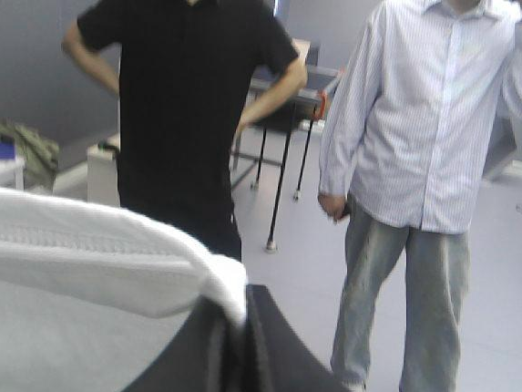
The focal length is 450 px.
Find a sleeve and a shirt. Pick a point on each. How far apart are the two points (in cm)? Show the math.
Sleeve: at (360, 87), depth ≈ 117.0 cm
Shirt: at (428, 73), depth ≈ 108.2 cm
Offset across the image ≈ 13.7 cm
Depth offset = 117.0 - 108.2 = 8.8 cm
Total distance = √(offset across the image² + depth offset²) = √(13.7² + 8.8²) = 16.3 cm
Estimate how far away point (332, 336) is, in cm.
215.4
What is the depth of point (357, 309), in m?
1.486
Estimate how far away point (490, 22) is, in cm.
102.3
